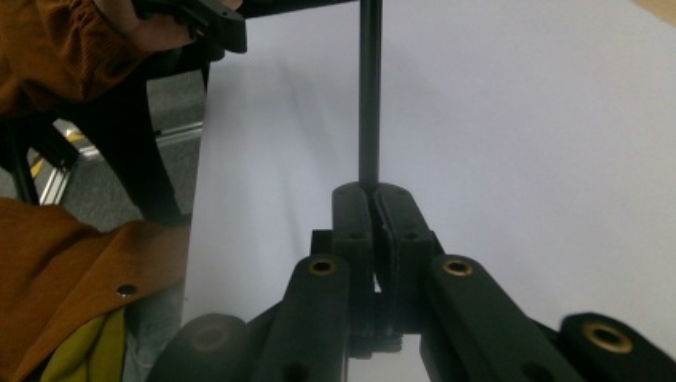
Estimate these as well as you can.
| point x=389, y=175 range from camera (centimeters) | 28.1 |
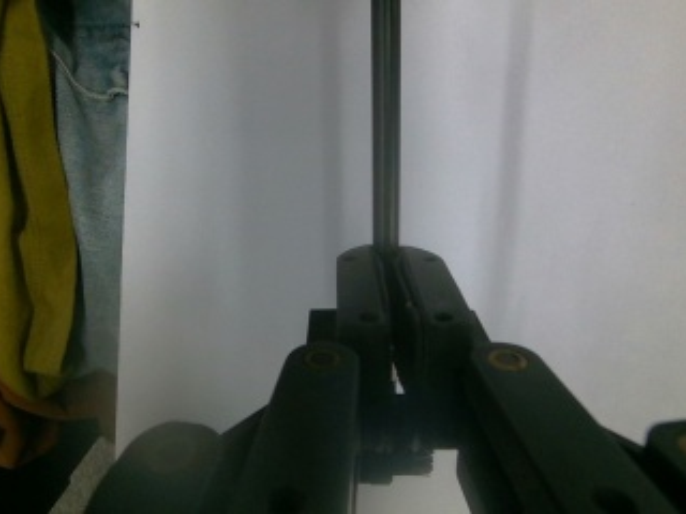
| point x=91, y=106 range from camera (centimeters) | 24.7 |
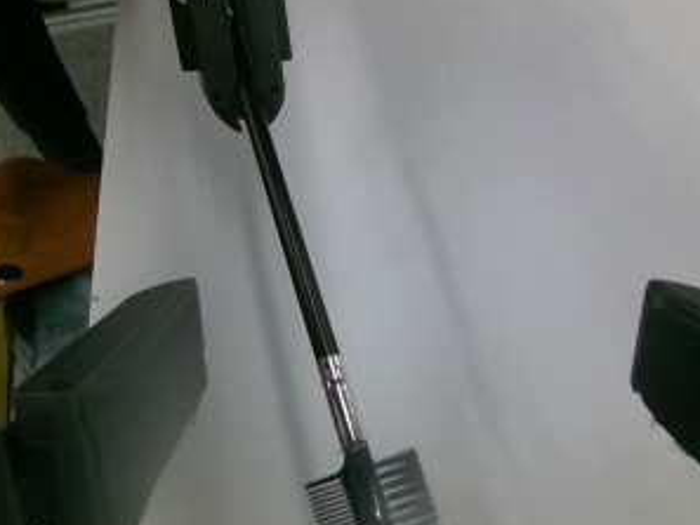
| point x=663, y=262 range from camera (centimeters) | 20.4 |
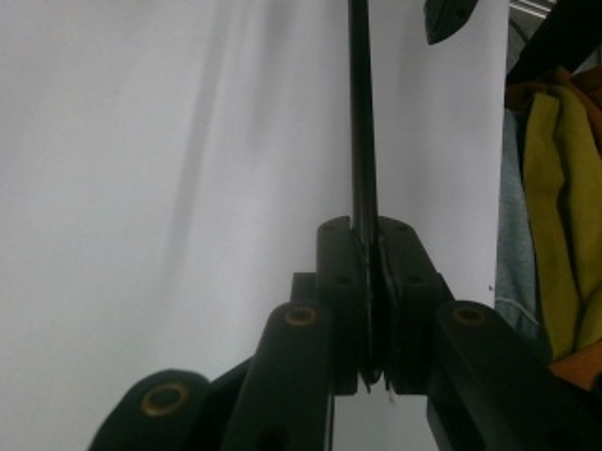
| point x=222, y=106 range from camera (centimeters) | 17.7 |
